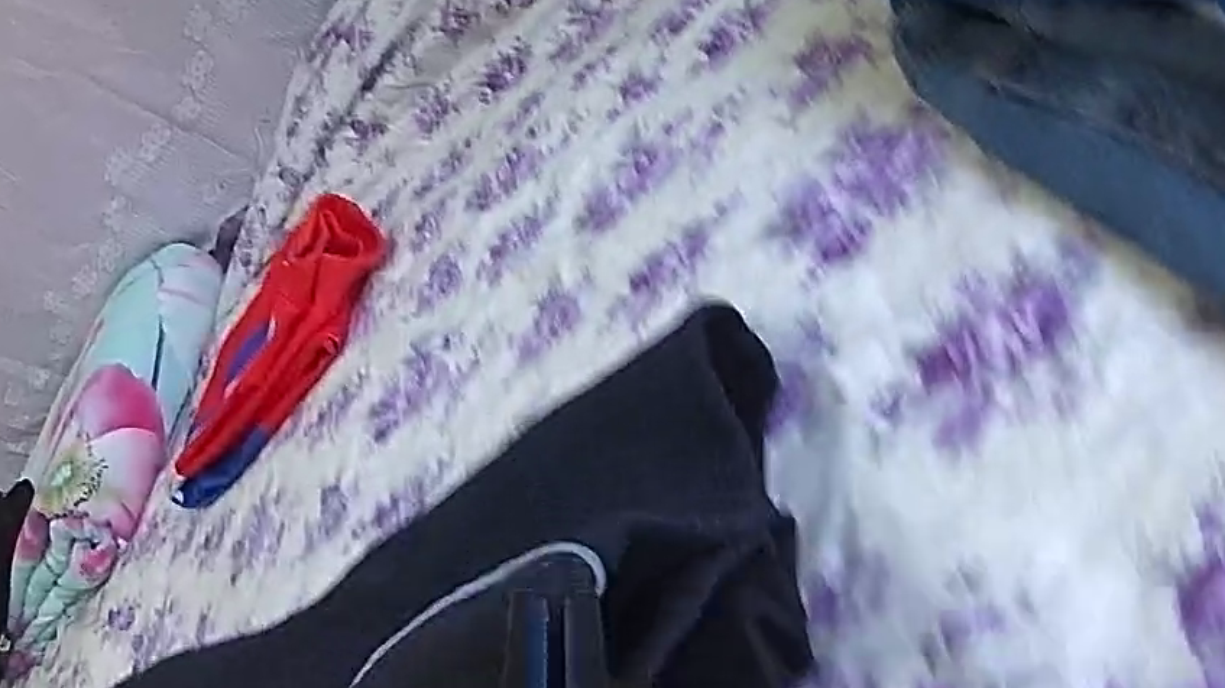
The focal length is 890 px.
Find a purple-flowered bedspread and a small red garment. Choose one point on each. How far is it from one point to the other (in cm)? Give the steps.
Purple-flowered bedspread: pixel (608, 96), depth ≈ 50.7 cm
Small red garment: pixel (287, 330), depth ≈ 62.5 cm
Gap in the image plane ≈ 26.0 cm
Depth gap = 62.5 - 50.7 = 11.8 cm
Straight-line distance = sqrt(gap in the image plane^2 + depth gap^2) = sqrt(26.0^2 + 11.8^2) = 28.6 cm
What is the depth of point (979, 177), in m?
0.221
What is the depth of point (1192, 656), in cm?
11.1
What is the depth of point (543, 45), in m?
0.677
